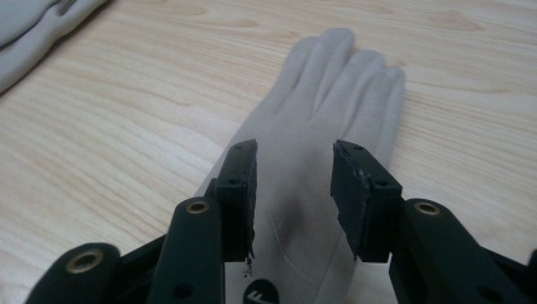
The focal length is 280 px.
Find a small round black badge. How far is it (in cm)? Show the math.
Location: (261, 291)
Edges: (245, 291), (276, 291)
Size in pixels = 276 - 245 = 31 px
Physical size ≈ 1.1 cm
Depth = focal length × physical size / size in pixels = 280 × 1.1 / 31 = 9.9 cm
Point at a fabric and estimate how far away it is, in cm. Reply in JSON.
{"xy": [334, 98], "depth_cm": 16.3}
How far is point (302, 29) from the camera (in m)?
0.218
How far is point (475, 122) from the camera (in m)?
0.166
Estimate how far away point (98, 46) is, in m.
0.219
